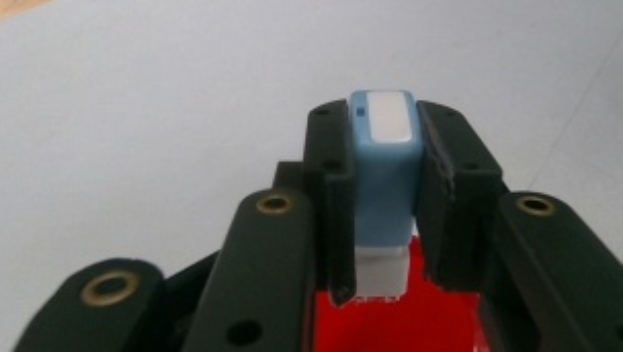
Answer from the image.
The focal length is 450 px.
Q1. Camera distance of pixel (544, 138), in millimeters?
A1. The range from the camera to pixel (544, 138) is 237 millimeters.

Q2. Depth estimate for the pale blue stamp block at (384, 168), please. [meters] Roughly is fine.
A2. The camera sees the pale blue stamp block at (384, 168) at a depth of 0.10 meters.

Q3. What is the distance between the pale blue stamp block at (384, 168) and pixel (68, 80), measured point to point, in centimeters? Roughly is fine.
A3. The distance from the pale blue stamp block at (384, 168) to pixel (68, 80) is 21 centimeters.

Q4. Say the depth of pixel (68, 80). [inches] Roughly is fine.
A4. Pixel (68, 80) has a depth from the camera of 10 inches.

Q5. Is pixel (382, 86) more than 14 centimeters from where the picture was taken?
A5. Yep.

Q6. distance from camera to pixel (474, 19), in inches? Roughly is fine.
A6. Along the camera's viewing axis, pixel (474, 19) is 12 inches out.

